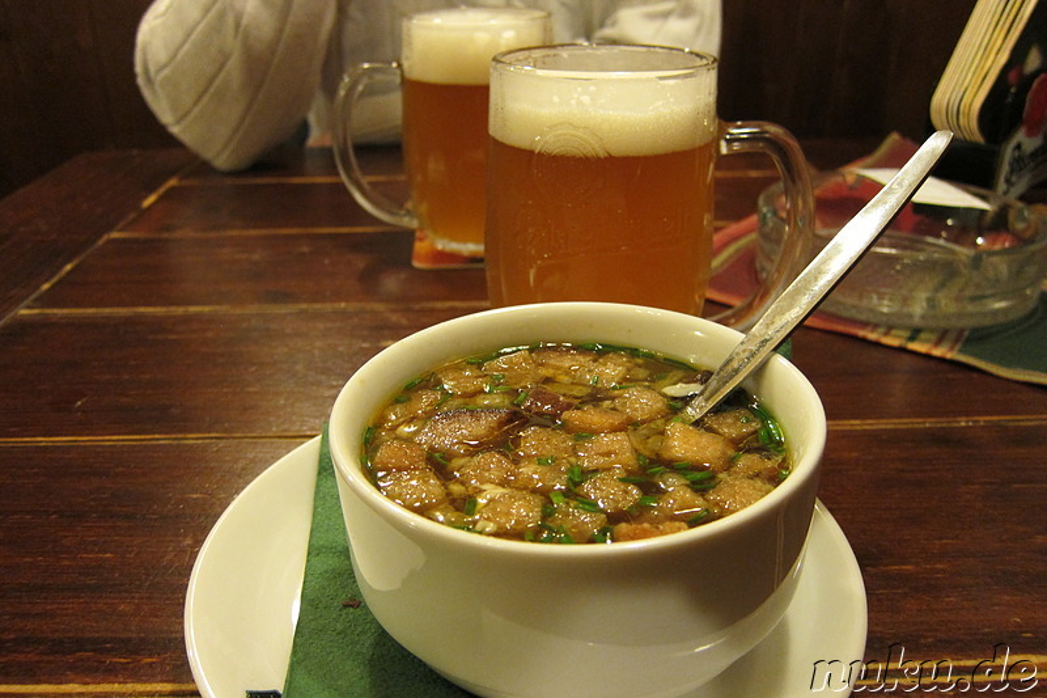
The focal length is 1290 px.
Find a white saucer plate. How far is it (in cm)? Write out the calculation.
Pixel: (274, 579)
Edge pixels: (190, 579), (865, 626)
Size in the image = sqrt((865 - 190)^2 + (626 - 579)^2) = 677 px
True size ≈ 17.8 cm
Depth = focal length * true size / size in the image = 1290 * 17.8 / 677 = 33.9 cm
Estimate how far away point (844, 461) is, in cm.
42.7
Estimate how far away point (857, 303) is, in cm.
52.4
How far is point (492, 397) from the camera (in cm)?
37.2
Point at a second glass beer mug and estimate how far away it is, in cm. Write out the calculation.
Pixel: (617, 178)
Edge pixels: (491, 139), (808, 236)
Size in the image = sqrt((808 - 491)^2 + (236 - 139)^2) = 332 px
True size ≈ 11.9 cm
Depth = focal length * true size / size in the image = 1290 * 11.9 / 332 = 46.2 cm
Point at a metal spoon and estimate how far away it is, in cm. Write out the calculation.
Pixel: (812, 283)
Edge pixels: (686, 417), (950, 134)
Size in the image = sqrt((950 - 686)^2 + (417 - 134)^2) = 387 px
True size ≈ 10.9 cm
Depth = focal length * true size / size in the image = 1290 * 10.9 / 387 = 36.3 cm
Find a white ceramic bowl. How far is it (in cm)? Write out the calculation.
Pixel: (577, 586)
Edge pixels: (346, 523), (801, 550)
Size in the image = sqrt((801 - 346)^2 + (550 - 523)^2) = 456 px
True size ≈ 10.5 cm
Depth = focal length * true size / size in the image = 1290 * 10.5 / 456 = 29.7 cm
